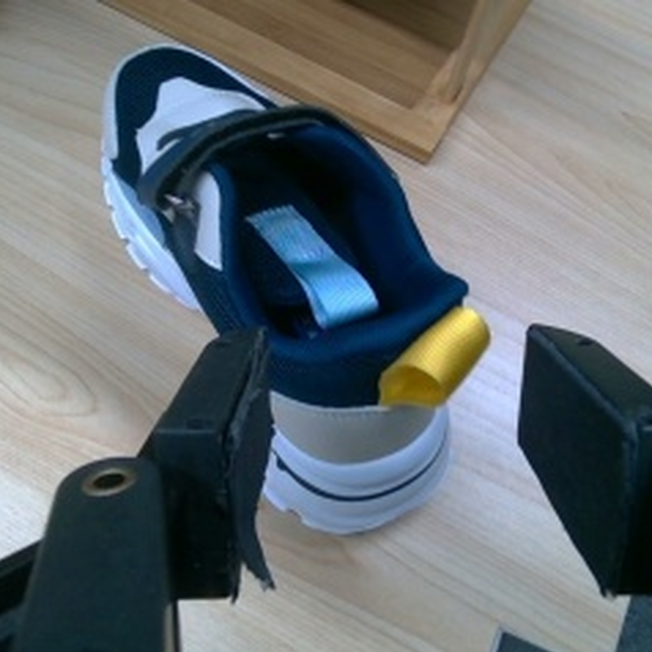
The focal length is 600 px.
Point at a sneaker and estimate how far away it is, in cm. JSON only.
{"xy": [264, 226], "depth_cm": 21.4}
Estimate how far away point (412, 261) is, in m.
0.191
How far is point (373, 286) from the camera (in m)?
0.209
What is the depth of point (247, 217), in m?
0.215
